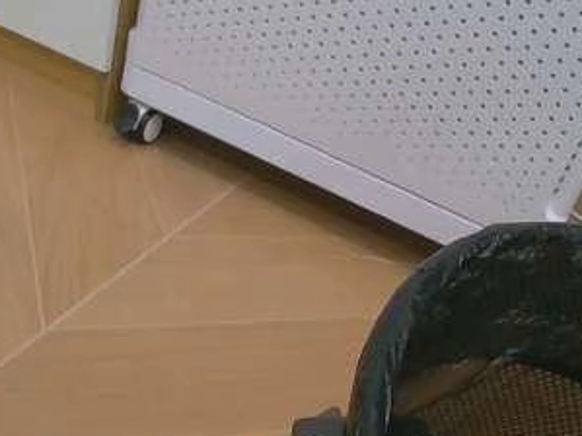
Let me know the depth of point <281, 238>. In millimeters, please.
Approximately 900 millimeters.

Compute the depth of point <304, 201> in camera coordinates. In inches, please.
38.5 inches or so.

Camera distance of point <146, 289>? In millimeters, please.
Estimated at 763 millimeters.

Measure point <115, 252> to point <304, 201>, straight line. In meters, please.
Straight line: 0.272 meters.

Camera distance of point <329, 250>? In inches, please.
Depth: 35.5 inches.

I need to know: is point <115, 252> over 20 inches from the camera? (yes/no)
Yes

